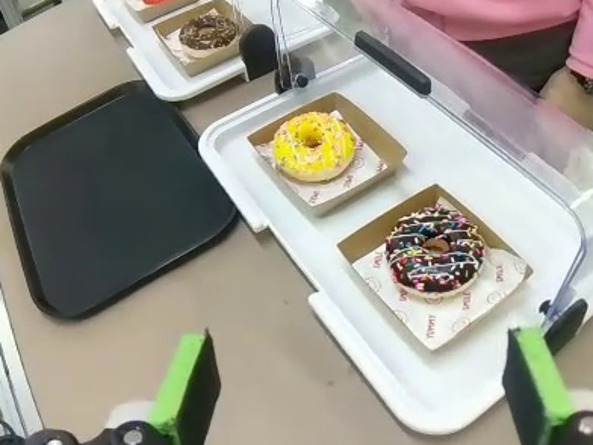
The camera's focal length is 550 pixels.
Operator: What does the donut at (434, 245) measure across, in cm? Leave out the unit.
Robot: 8.6
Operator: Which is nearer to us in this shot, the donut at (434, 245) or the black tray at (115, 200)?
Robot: donut
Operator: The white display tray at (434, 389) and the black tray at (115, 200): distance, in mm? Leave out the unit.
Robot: 450
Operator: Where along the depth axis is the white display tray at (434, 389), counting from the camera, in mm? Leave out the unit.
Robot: 418
